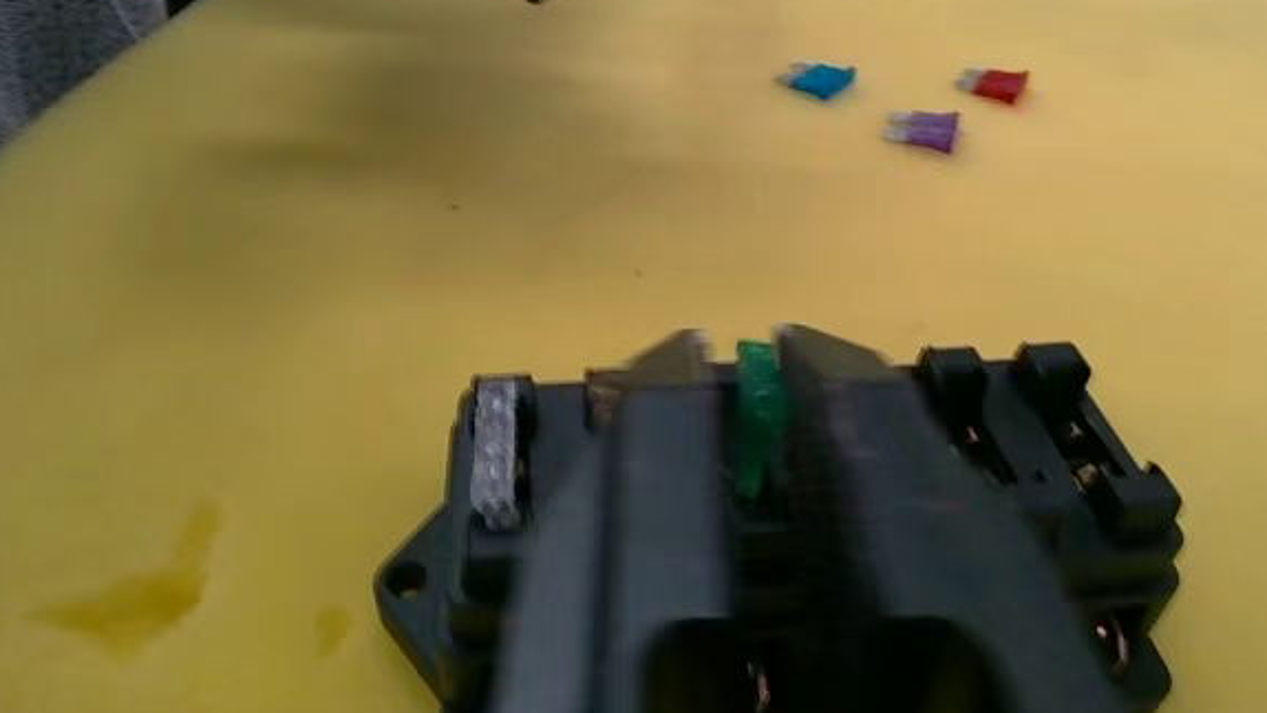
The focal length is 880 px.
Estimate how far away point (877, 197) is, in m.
0.204
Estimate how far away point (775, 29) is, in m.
0.277
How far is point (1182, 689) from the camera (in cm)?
11.3
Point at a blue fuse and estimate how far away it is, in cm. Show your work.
Location: (824, 80)
Edges: (782, 82), (853, 82)
Size in the image = 853 - 782 = 71 px
Real size ≈ 2.0 cm
Distance = focal length · real size / size in the image = 880 · 2.0 / 71 = 24.8 cm
